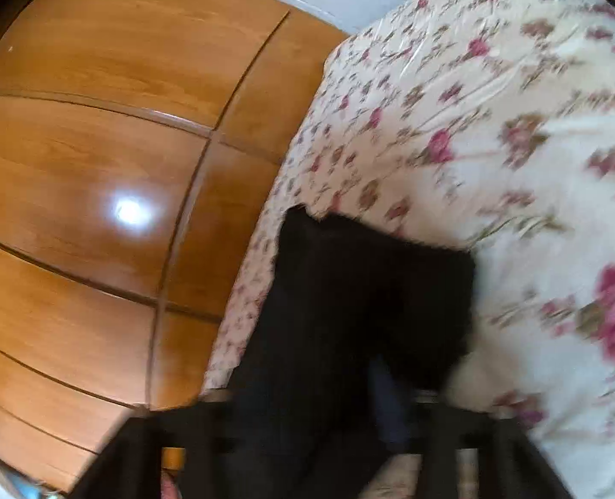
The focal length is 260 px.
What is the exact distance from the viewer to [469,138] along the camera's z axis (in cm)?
10.8

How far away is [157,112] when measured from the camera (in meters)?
0.42

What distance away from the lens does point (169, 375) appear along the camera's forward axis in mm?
567

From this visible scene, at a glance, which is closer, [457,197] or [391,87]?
[457,197]

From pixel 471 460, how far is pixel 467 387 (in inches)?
1.20

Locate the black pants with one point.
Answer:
[364,286]

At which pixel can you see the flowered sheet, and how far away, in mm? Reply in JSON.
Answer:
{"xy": [514, 170], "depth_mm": 80}

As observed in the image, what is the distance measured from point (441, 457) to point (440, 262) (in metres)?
0.07

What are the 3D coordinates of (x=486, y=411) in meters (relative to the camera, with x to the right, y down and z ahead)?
(0.065, 0.057, 0.065)

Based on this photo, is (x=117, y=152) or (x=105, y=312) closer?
(x=117, y=152)

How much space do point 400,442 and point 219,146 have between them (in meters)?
0.55

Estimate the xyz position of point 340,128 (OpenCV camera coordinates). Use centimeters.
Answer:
(3.8, -15.0, 29.7)

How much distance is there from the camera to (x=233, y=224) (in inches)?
21.32

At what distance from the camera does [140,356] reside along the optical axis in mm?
529

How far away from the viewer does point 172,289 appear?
52.6 centimetres

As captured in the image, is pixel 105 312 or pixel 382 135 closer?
pixel 382 135

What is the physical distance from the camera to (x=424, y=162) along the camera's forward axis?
13.8 centimetres

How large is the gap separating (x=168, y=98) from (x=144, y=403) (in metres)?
0.79

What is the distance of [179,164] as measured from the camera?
1.536 ft
